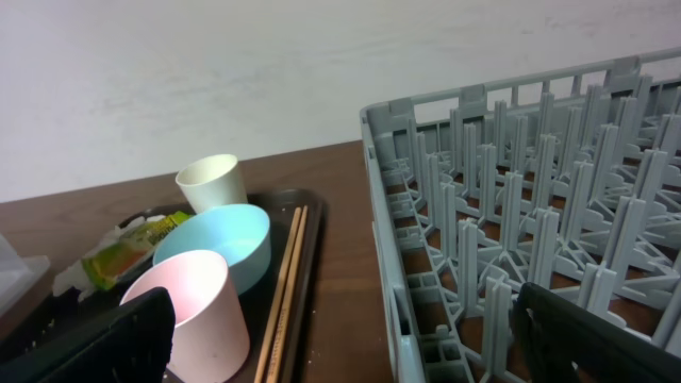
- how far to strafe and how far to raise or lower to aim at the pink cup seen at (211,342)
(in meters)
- Left by 0.083 m / down by 0.114 m.
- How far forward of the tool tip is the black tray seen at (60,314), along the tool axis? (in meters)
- 0.201 m.
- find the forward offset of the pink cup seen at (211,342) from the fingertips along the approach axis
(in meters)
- 0.091 m.
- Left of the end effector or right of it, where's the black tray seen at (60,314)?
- Left.
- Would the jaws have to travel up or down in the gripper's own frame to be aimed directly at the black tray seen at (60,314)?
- Down.
